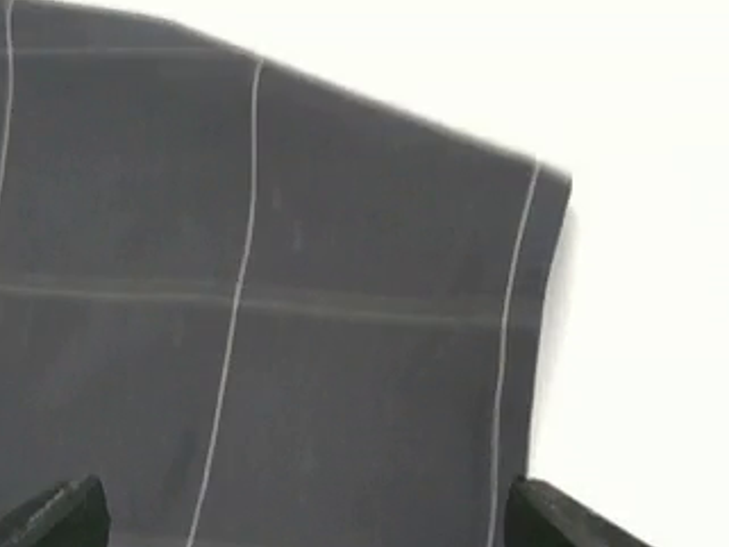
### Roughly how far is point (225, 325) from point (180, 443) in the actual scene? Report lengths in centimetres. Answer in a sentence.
A string stretched from point (225, 325) to point (180, 443) would measure 4.4 centimeters.

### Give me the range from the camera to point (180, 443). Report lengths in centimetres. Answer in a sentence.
Looking through the camera, point (180, 443) is about 30.1 centimeters away.

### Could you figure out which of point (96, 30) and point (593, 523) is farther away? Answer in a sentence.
Between point (96, 30) and point (593, 523), the object deeper in the scene is point (96, 30).

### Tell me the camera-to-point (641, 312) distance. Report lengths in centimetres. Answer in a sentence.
Seen from the camera, point (641, 312) lies at a depth of 30.4 centimeters.

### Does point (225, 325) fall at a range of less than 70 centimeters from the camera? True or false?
True.

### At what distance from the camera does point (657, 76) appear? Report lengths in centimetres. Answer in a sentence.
The z-distance from the camera to point (657, 76) is 32.6 centimeters.

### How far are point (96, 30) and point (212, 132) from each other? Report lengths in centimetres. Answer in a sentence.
A straight line from point (96, 30) to point (212, 132) would be 6.5 centimeters long.

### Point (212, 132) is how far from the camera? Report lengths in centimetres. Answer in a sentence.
Measured from the camera, point (212, 132) is 33.2 centimeters away.

